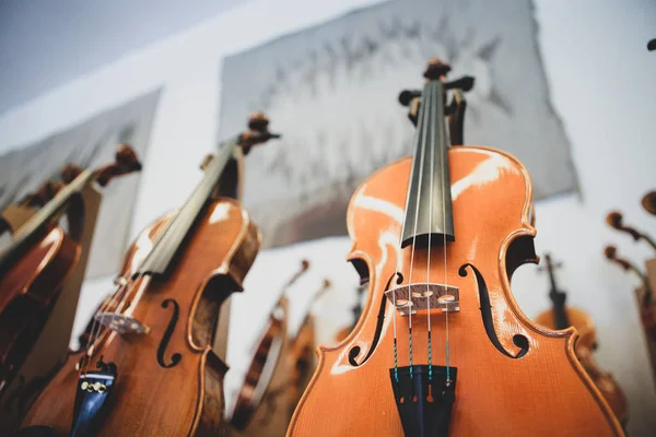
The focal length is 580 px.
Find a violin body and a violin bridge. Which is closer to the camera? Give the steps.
Violin body: pixel (171, 342), depth ≈ 44.5 cm
Violin bridge: pixel (421, 300), depth ≈ 37.6 cm
Comparison: 37.6 < 44.5
Answer: violin bridge
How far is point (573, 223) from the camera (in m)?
0.643
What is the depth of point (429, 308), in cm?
37.4
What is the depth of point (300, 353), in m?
0.664
